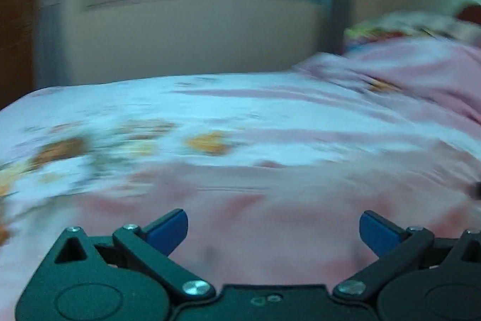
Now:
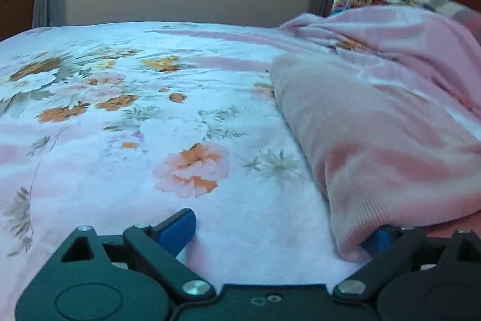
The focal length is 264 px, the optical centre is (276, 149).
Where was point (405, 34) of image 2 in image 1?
[433, 71]
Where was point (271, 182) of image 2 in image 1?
hidden
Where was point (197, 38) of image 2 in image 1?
[228, 99]
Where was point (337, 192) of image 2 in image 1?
hidden
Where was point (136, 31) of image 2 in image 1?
[156, 92]
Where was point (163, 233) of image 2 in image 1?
on the gripper
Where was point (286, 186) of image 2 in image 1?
hidden
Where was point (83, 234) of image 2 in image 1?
on the gripper
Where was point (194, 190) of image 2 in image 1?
hidden
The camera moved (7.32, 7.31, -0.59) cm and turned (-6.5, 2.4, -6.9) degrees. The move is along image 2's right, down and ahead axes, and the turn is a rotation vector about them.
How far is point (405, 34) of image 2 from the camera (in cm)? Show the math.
Same point in image 1: (433, 71)
Lens distortion: too large to triangulate
Estimated depth ≈ 54.6 cm
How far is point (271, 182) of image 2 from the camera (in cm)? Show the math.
Same point in image 1: hidden, so can't triangulate
Estimated depth ≈ 17.5 cm
